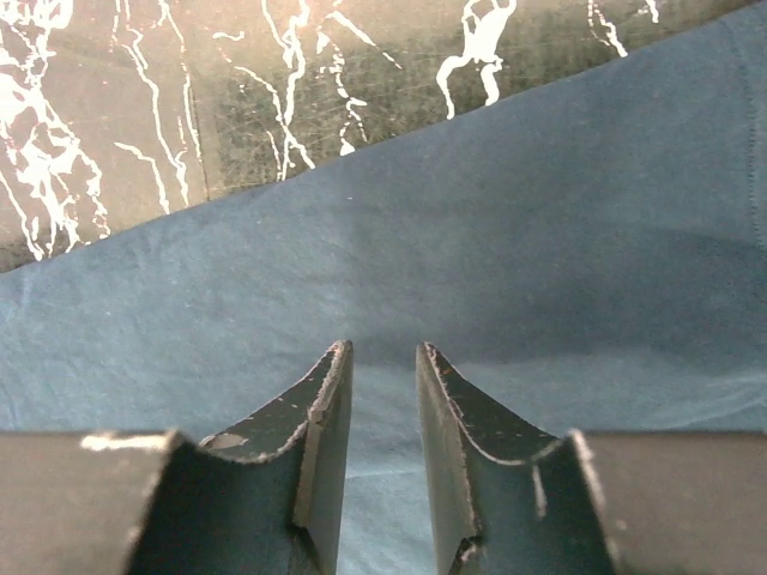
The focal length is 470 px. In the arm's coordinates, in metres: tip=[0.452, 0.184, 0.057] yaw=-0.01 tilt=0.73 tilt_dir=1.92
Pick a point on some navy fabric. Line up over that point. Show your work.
Navy fabric: pixel (566, 234)
Going straight down, the gripper lands at: (416, 319)
Error right in the picture ≈ 0.055 m
Error up in the picture ≈ 0.036 m
Picture right, in the arm's axes = (cos(yaw), sin(yaw)) = (cos(-0.01), sin(-0.01)) = (1.000, -0.010)
Picture up, in the arm's axes = (-sin(yaw), cos(yaw)) = (0.010, 1.000)
Move = error right × picture right + error up × picture up = 0.055 × (1.000, -0.010) + 0.036 × (0.010, 1.000) = (0.055, 0.035) m
Goal = tip + move = (0.452, 0.184) + (0.055, 0.035) = (0.507, 0.219) m
Distance to move = √(0.055² + 0.035²) = 0.065 m
Lined up before the move (within 0.02 m)? 0.065 ≥ 0.02, so no
